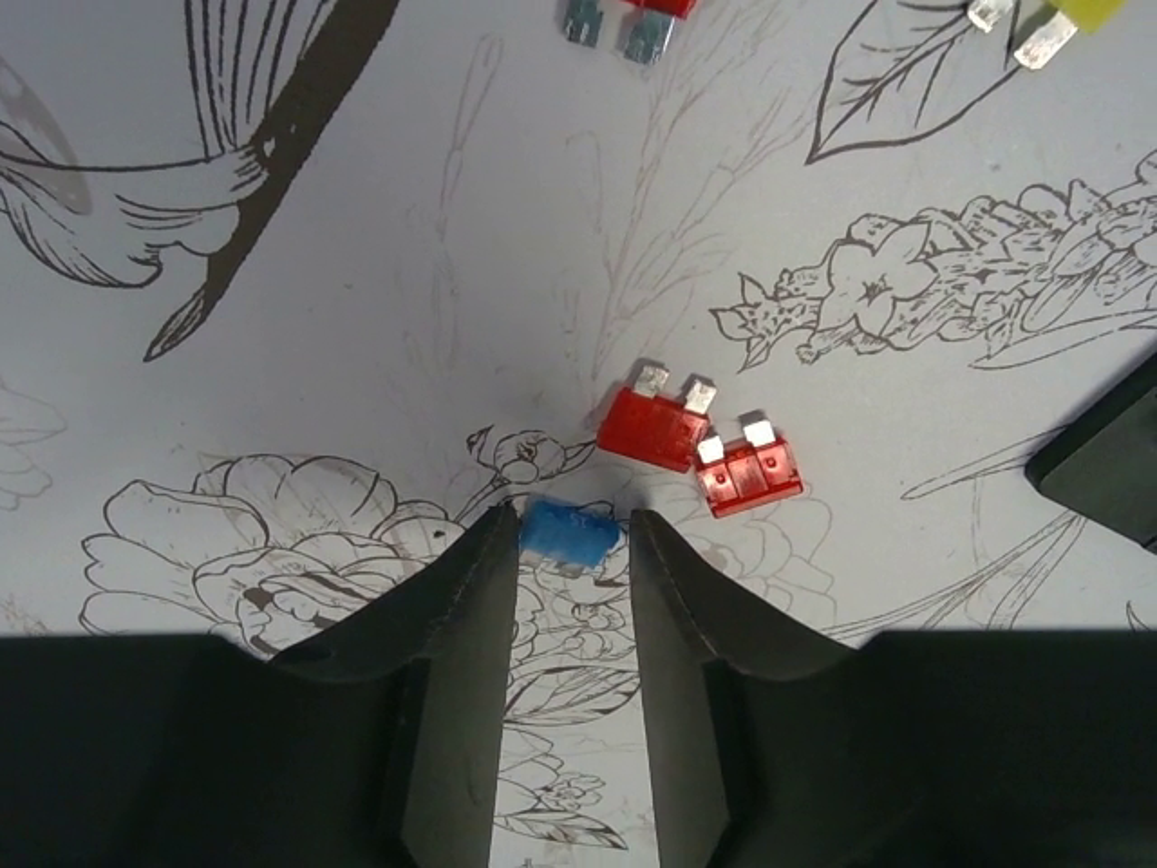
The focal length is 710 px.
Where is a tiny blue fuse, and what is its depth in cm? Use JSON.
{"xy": [561, 532], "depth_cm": 14.9}
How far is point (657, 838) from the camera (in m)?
0.090
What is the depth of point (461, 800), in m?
0.079
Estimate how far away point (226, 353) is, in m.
0.127
